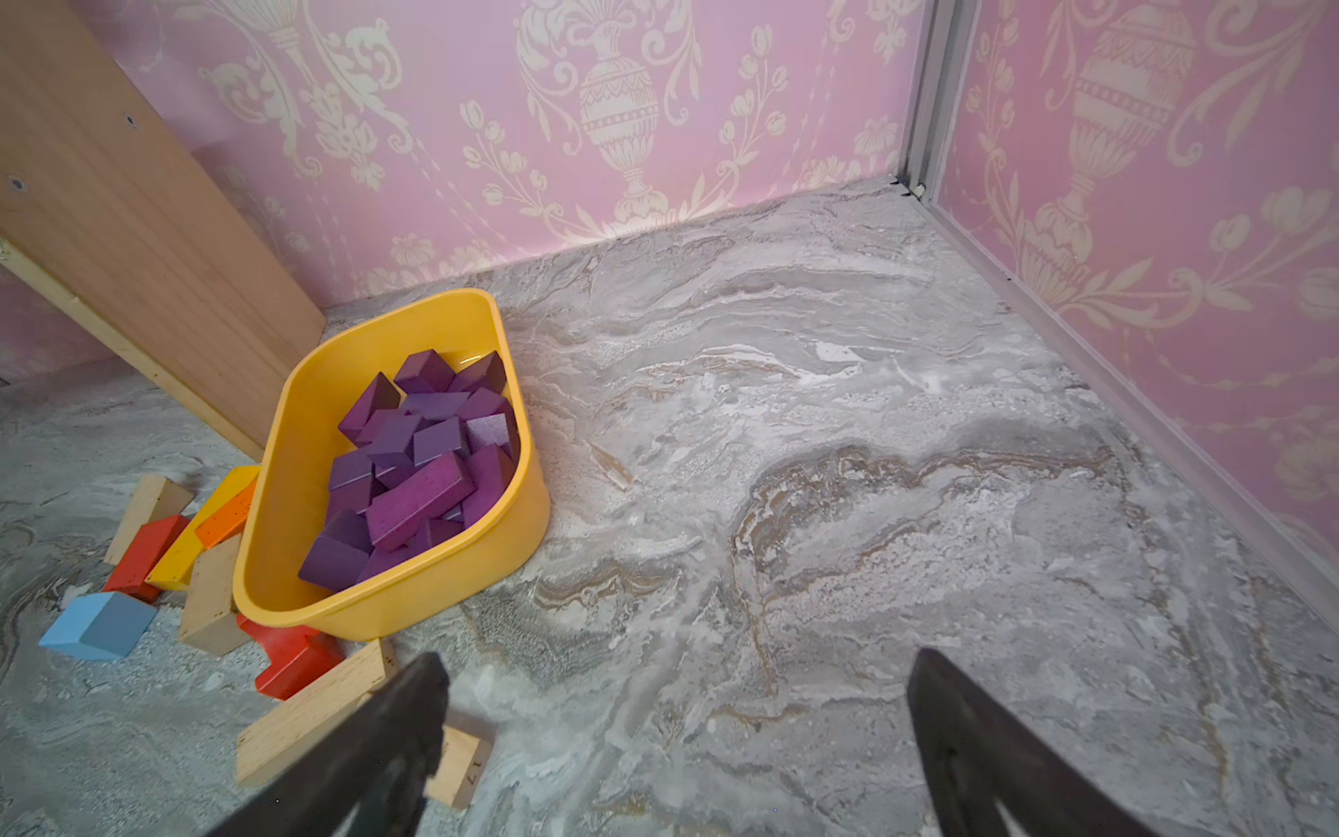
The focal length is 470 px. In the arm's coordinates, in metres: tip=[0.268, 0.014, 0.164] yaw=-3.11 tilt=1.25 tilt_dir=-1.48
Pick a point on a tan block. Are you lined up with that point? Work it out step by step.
Tan block: at (312, 716)
Where the gripper would land if lowered vertically: (733, 800)
Gap right in the picture ≈ -0.212 m
Gap up in the picture ≈ 0.032 m
Picture right, in the arm's axes = (cos(yaw), sin(yaw)) = (cos(-3.11), sin(-3.11)) = (-1.000, -0.032)
Picture up, in the arm's axes = (-sin(yaw), cos(yaw)) = (0.032, -1.000)
Move = gap right × picture right + gap up × picture up = -0.212 × (-1.000, -0.032) + 0.032 × (0.032, -1.000) = (0.213, -0.025) m
New position = tip + move = (0.268, 0.014) + (0.213, -0.025) = (0.481, -0.011) m
Length of the move = √(0.213² + (-0.025)²) = 0.214 m
Lined up (within 0.02 m)? 0.214 ≥ 0.02, so no
